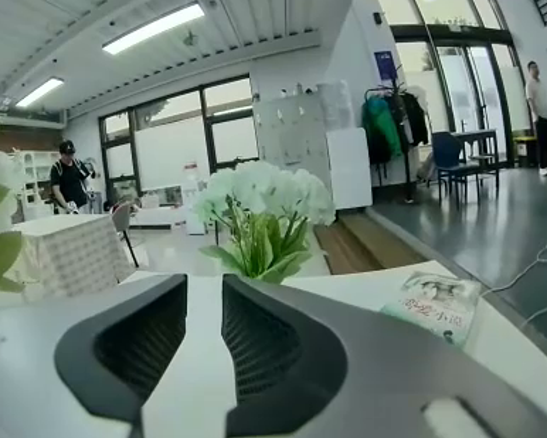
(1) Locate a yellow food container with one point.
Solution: No yellow food container visible.
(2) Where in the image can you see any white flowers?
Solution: column 265, row 203
